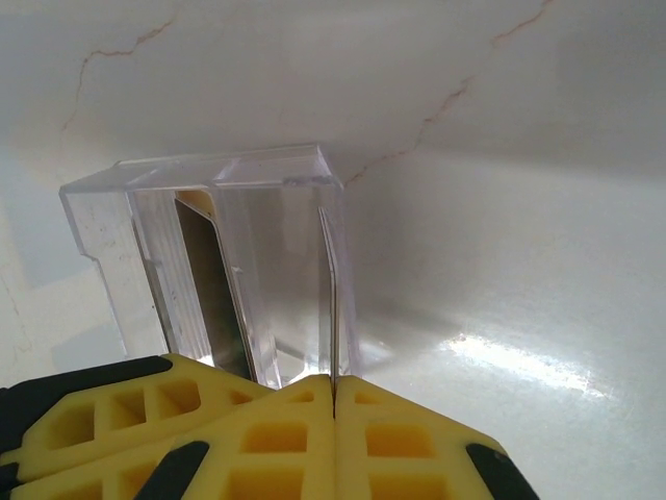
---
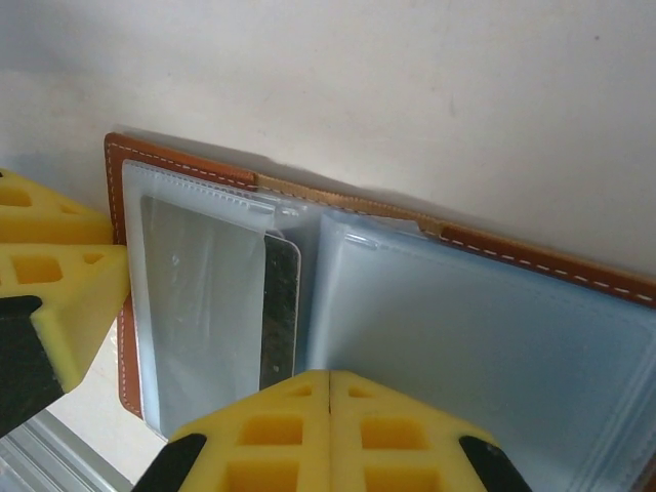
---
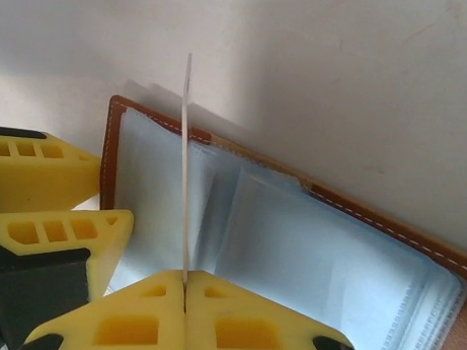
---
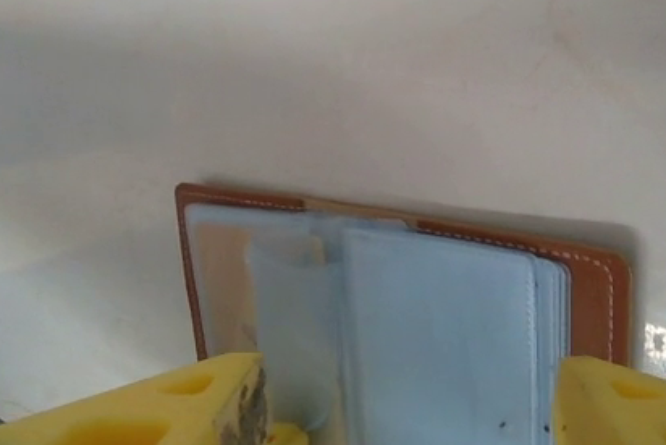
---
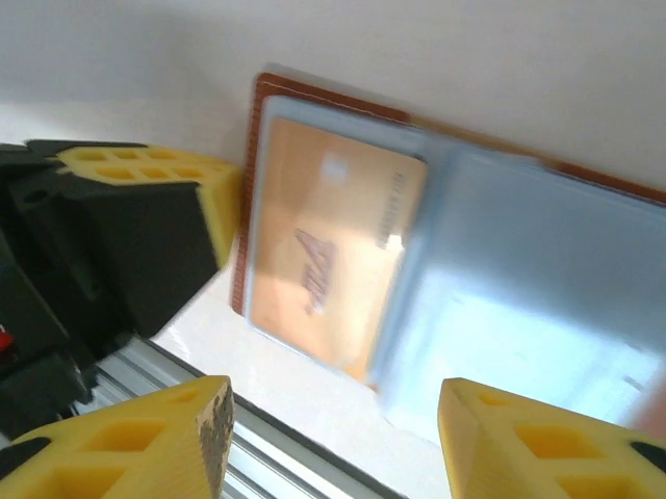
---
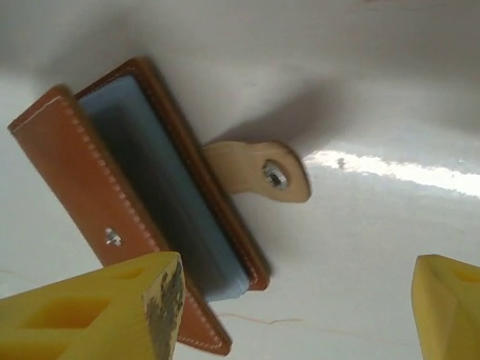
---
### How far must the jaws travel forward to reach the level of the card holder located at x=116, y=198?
3.6 cm from the fingertips.

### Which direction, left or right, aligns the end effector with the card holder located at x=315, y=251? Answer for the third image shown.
My answer: right.

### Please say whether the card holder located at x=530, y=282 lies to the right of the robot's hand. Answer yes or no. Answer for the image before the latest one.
Yes.

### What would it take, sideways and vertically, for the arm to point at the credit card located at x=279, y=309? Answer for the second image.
Move 1.3 cm left and 1.5 cm up to align with the credit card located at x=279, y=309.

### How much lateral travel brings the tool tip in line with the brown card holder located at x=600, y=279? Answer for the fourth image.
4.4 cm right or so.

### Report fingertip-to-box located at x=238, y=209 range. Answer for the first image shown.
Roughly 9.4 cm.

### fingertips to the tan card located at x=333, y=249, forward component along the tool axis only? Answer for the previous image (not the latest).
6.0 cm along the approach axis.

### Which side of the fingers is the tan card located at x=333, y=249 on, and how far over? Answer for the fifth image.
It's 0.1 cm left.

